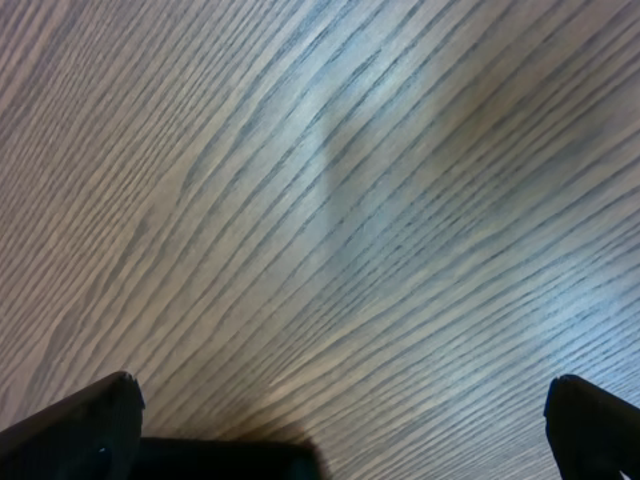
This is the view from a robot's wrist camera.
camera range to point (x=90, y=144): 23.3 cm
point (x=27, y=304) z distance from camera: 28.6 cm
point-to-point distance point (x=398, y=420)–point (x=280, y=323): 9.2 cm
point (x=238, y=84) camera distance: 20.4 cm
